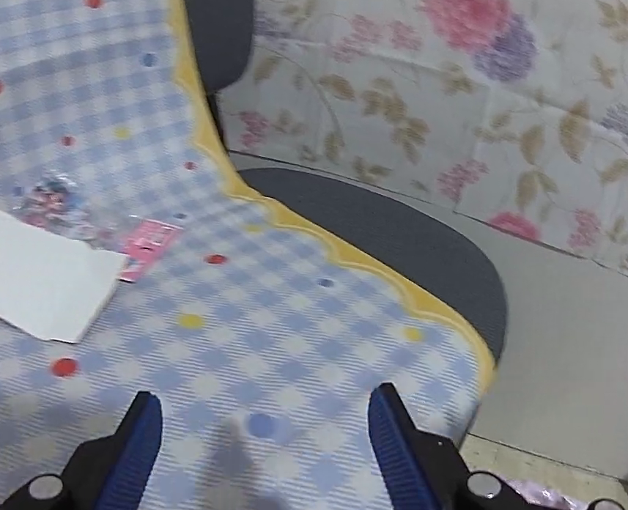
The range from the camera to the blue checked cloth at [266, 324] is 274 mm.
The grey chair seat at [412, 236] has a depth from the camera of 390 mm.
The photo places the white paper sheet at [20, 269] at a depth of 252 mm.
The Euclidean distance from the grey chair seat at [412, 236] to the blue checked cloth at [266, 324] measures 174 mm.
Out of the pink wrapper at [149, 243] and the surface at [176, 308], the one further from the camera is the pink wrapper at [149, 243].
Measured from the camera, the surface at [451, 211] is 612 mm away.
